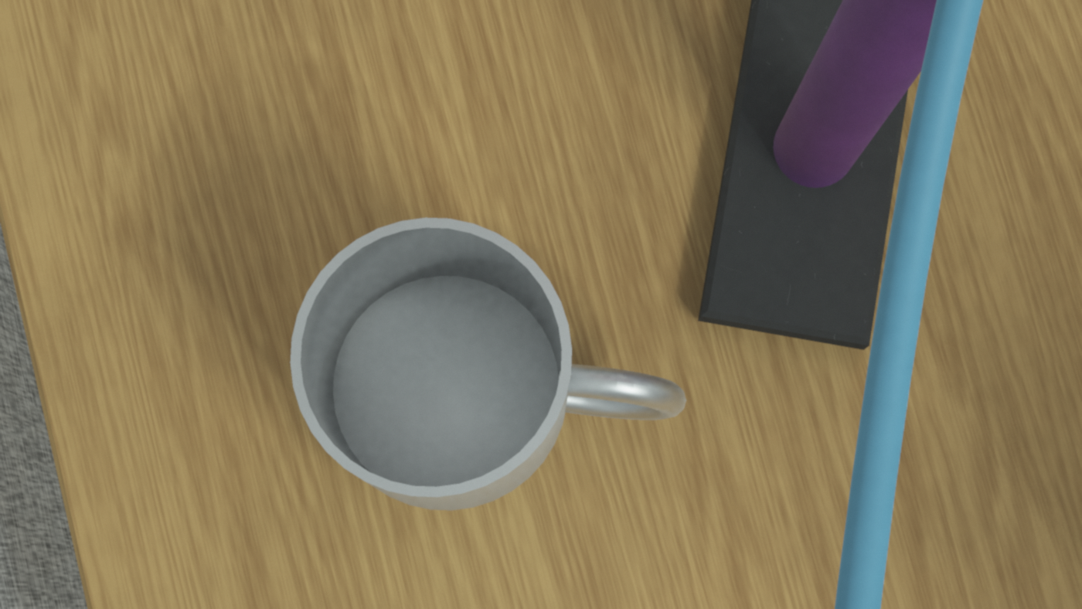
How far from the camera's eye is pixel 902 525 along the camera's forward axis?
62.7 cm

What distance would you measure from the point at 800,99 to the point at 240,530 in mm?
234

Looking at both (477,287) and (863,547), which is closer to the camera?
(863,547)

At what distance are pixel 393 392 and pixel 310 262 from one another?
5.4cm

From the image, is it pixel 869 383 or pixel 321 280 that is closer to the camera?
pixel 869 383

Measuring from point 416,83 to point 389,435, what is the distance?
12.3 cm

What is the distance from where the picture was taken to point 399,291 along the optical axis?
2.085 feet

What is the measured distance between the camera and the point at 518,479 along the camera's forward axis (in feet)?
1.967

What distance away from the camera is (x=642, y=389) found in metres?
0.558

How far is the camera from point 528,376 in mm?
631

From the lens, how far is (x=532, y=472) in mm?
625

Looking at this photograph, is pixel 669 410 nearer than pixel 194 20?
Yes

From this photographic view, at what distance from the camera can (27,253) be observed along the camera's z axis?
0.642 meters

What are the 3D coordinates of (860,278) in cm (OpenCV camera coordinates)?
(10.7, -0.9, 62.5)

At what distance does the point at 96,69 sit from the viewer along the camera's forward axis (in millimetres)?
652

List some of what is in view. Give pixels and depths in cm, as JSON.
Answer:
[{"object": "mug", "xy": [447, 365], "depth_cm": 63.2}]

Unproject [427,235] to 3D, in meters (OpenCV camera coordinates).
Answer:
(-0.034, -0.021, 0.564)

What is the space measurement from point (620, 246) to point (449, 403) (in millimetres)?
79
